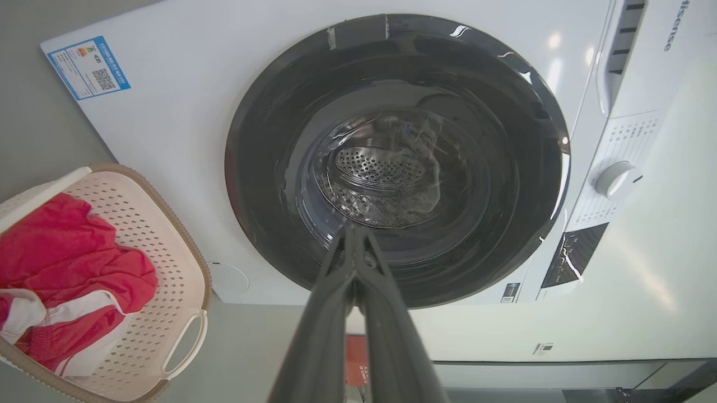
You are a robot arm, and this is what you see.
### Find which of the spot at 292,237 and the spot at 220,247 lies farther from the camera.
spot at 220,247

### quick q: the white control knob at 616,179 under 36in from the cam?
yes

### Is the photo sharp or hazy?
Slightly hazy

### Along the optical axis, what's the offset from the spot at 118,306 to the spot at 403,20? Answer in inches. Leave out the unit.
-3.0

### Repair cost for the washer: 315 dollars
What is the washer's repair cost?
315 dollars

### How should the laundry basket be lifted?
Grip it by a handle and keep it level so the clothes don't fall out.

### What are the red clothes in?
A plastic laundry basket

